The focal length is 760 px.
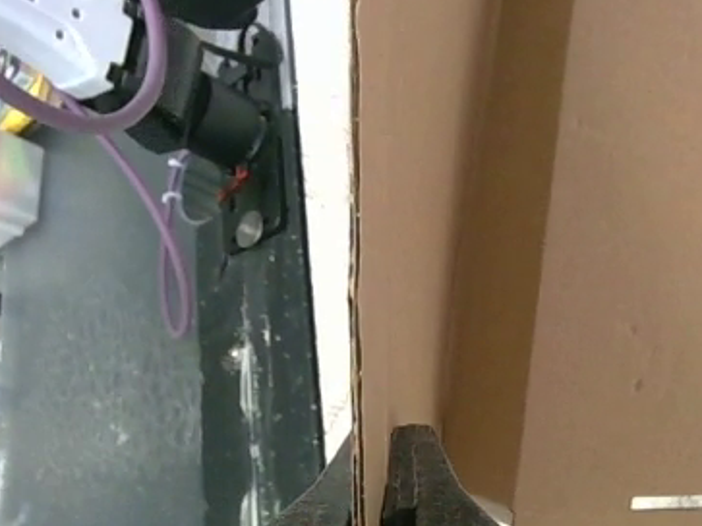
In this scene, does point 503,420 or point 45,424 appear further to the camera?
point 45,424

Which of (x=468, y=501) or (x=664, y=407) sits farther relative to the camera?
(x=664, y=407)

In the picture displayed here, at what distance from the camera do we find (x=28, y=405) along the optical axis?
826 mm

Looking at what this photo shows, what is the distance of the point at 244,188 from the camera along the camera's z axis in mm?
649

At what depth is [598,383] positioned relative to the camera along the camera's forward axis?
21.5cm

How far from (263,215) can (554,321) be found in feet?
1.41

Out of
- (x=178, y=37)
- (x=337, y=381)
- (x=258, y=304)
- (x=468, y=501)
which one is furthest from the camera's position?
(x=258, y=304)

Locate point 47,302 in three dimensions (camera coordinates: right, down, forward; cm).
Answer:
(-32.6, 4.5, 85.6)

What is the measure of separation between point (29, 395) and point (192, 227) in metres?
0.29

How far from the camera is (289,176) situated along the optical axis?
0.62m

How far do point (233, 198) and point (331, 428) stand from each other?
235mm

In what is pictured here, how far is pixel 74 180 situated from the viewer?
34.91 inches

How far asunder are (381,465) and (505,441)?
11.1 centimetres

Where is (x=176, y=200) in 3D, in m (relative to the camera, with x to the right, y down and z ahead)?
(-0.157, -0.056, 0.724)

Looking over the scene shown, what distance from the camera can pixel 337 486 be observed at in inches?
4.15

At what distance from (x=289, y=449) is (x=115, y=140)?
45.5 cm

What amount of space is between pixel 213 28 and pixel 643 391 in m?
0.30

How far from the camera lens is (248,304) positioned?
24.05 inches

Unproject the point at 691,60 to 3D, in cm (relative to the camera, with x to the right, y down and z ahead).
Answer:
(10.1, -6.0, 22.3)

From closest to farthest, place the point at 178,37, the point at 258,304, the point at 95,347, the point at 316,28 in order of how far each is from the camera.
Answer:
the point at 178,37
the point at 258,304
the point at 316,28
the point at 95,347

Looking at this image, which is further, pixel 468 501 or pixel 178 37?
pixel 178 37

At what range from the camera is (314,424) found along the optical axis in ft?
1.72

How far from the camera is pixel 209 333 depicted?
63.5cm
